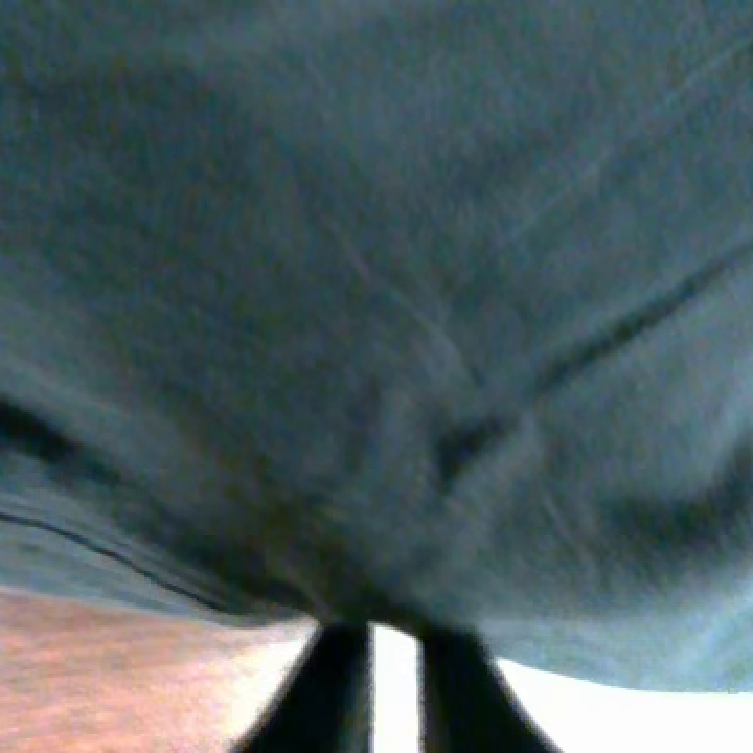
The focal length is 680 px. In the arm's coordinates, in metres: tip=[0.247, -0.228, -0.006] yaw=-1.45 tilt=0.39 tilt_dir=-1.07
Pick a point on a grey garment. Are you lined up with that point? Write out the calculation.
Grey garment: pixel (498, 321)
Going straight down, the gripper lands at: (374, 583)
Gap right in the picture: about 0.019 m
Gap up in the picture: about 0.039 m
Picture right, in the arm's axes = (cos(yaw), sin(yaw)) = (cos(-1.45), sin(-1.45)) = (0.121, -0.993)
Picture up, in the arm's axes = (-sin(yaw), cos(yaw)) = (0.993, 0.121)
Move = gap right * picture right + gap up * picture up = 0.019 * (0.121, -0.993) + 0.039 * (0.993, 0.121) = (0.041, -0.014) m
Goal = tip + move = (0.247, -0.228) + (0.041, -0.014) = (0.288, -0.242) m
Length of the move = sqrt(0.041^2 + (-0.014)^2) = 0.043 m
Lined up (within 0.02 m)? 0.043 >= 0.02, so no
